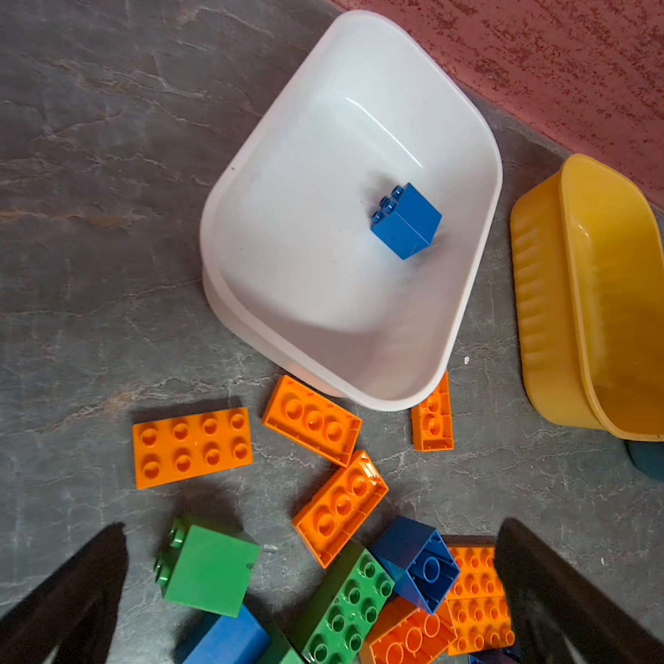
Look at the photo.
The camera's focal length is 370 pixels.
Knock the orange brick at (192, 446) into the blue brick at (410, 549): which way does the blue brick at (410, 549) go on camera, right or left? right
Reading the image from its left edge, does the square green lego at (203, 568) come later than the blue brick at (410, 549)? no
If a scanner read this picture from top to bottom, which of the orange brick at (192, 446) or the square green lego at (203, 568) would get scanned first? the orange brick
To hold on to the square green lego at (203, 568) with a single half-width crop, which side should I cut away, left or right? right
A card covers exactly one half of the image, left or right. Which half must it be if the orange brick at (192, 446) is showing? right
